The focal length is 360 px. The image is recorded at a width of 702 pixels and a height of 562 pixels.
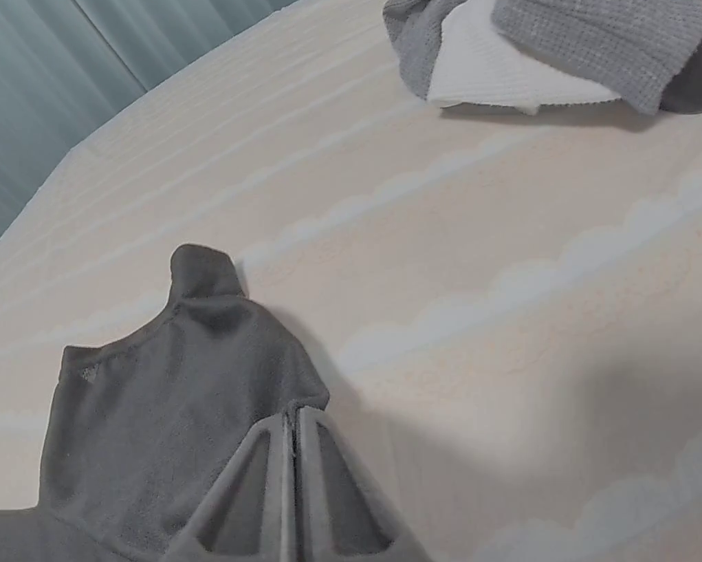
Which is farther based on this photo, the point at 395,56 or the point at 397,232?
the point at 395,56

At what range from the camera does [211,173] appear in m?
0.295

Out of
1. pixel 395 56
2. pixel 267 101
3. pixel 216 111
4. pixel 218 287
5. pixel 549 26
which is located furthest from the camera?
pixel 216 111

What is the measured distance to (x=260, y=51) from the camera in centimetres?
54.7

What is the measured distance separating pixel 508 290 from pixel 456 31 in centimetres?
15.0

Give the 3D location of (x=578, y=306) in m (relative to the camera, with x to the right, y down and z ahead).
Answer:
(0.077, 0.010, 0.114)

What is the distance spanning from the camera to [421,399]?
0.388ft

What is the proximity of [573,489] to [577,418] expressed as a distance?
0.066 ft

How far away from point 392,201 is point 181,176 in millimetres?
253

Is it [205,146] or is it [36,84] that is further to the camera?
[36,84]

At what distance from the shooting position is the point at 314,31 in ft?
1.547

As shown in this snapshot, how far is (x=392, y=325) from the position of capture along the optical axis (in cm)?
13.8

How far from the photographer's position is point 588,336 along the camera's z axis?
10.7 cm

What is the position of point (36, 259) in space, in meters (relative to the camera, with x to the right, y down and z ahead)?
(-0.476, -0.019, 0.414)

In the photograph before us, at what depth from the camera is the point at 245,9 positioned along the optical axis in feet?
3.400

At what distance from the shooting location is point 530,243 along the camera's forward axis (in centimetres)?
13.4

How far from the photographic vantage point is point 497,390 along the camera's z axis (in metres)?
0.110

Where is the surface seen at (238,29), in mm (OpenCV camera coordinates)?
(-397, -940, 1091)

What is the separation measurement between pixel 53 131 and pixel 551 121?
1.976 metres

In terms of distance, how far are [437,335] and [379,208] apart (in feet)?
0.247

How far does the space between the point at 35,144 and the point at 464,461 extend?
6.952 feet

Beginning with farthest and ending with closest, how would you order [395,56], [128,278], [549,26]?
[395,56] → [128,278] → [549,26]

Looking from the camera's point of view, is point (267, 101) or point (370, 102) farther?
point (267, 101)
